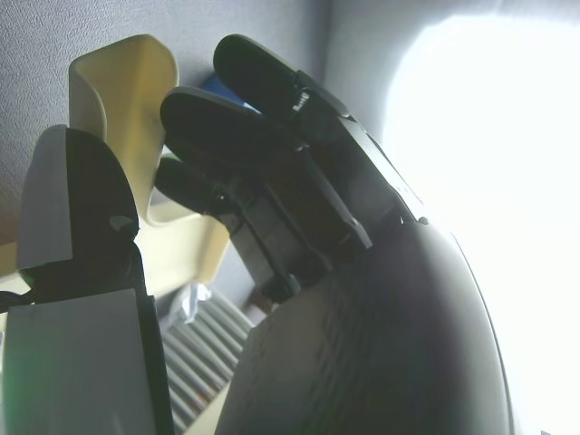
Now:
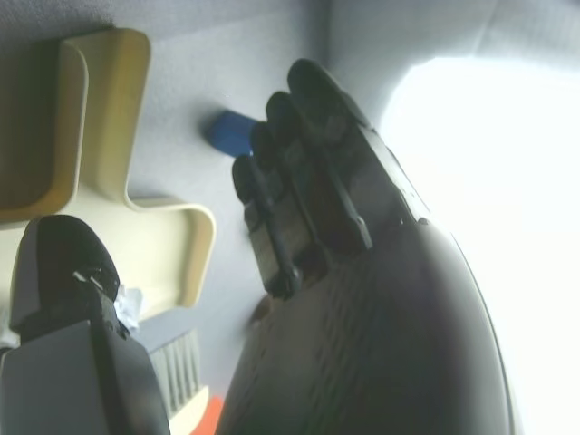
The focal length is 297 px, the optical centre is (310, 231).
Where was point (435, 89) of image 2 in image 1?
[449, 53]
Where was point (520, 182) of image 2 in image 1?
[537, 159]
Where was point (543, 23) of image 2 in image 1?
out of view
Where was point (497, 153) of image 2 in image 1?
[515, 127]
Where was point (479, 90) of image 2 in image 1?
[499, 54]
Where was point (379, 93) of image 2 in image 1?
[387, 59]
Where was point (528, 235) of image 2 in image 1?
[542, 217]
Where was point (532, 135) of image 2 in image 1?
[554, 106]
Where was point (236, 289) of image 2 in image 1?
[230, 270]
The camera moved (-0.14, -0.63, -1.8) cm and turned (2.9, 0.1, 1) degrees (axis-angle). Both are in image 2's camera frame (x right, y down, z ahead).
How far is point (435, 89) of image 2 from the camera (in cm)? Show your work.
In image 1: (449, 53)
Lens distortion: small
With the camera's turn undone = (449, 53) rotated by (-2.9, -0.1, -1) degrees = (442, 71)
Disparity in y = 71 − 89 = -18 px
Pixels from centre = 71 − 231 = -160 px
Depth = (focal length × move down − pixels from centre × move ahead) / disparity = (297 × (-0.63) − (-160) × (-1.8)) / (-18) = (-187.11 − 288) / (-18) = -475.11 / (-18) = 26.4 cm
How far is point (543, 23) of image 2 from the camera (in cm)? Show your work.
In image 1: out of view, so can't triangulate
Depth by eye ≈ 18.6 cm
